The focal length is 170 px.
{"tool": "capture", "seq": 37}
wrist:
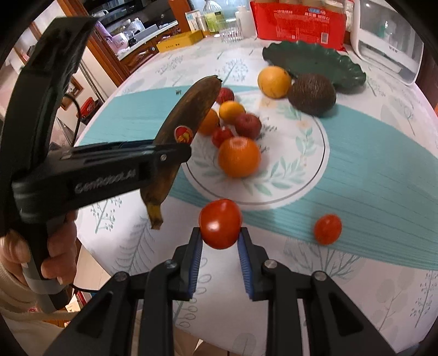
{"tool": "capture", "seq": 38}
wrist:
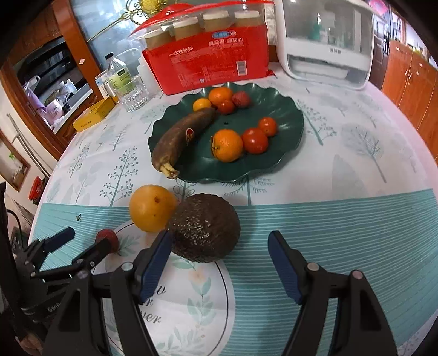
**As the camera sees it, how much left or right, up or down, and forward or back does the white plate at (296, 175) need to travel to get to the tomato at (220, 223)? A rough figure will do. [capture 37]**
left by 9cm, down by 4cm, back by 7cm

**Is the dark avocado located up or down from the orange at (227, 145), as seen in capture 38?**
down

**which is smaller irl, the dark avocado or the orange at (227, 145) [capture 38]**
the orange

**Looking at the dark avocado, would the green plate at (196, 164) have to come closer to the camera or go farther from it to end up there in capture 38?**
closer

